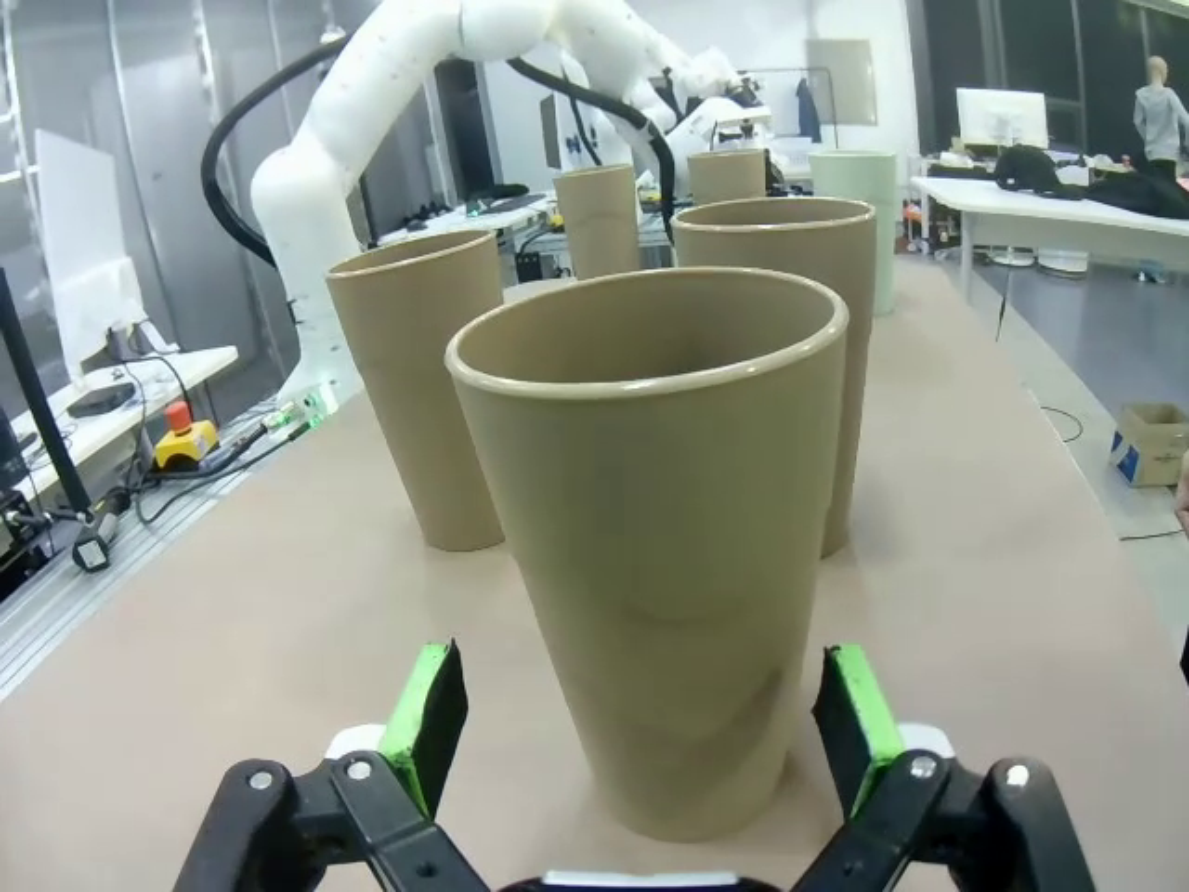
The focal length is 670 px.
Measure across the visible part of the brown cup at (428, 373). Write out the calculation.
Physical size: about 17.2 cm
Edge pixels: (408, 241), (456, 551)
Size in pixels = sqrt((456 - 408)^2 + (551 - 241)^2) = 314 px
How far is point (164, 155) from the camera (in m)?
3.024
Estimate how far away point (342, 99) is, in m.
0.698
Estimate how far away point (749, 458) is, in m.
0.118
